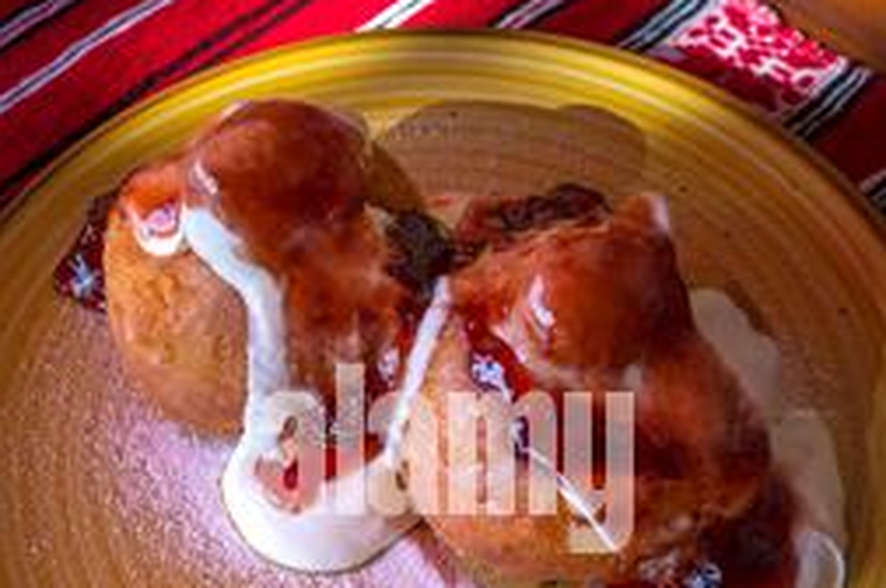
Give me the direct distance from the fried doughnut seen at x=593, y=344 to the surface at x=376, y=414. Roughly is fine.
Answer: Approximately 0.07 meters
Estimate the distance between the camera and the fried doughnut seen at x=593, y=344. Roughly is fine.
Answer: Approximately 0.55 meters
Find the distance between the surface at x=376, y=414 and the camera. Roughly is fine.
Answer: Approximately 0.59 meters
The surface at x=229, y=488 is how far from the camera? Roughly is fine.
Answer: Approximately 0.61 meters
How far apart, point to point, are the surface at x=204, y=215 and the surface at x=852, y=477? Roughly is fine.
Answer: Approximately 0.18 meters
depth from camera for the surface at x=852, y=477
Roughly is fine.
Answer: Approximately 0.61 meters
What's the z-distance of the surface at x=204, y=215 from the camera? Roughly is fine.
Answer: Approximately 0.57 meters
